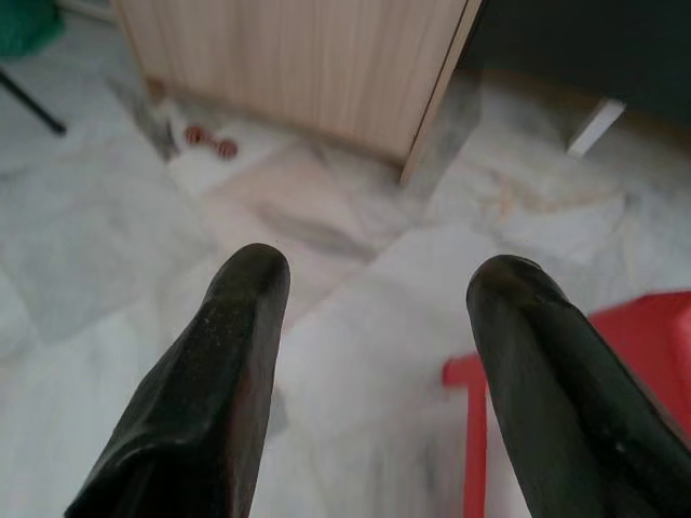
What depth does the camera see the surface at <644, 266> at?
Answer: 89.7cm
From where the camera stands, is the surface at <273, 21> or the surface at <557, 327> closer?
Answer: The surface at <557, 327>
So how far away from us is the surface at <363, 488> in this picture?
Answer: 64.7cm
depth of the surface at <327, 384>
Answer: 70.7cm
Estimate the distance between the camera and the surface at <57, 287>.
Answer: 73.2cm
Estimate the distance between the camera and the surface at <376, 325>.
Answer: 76.3cm
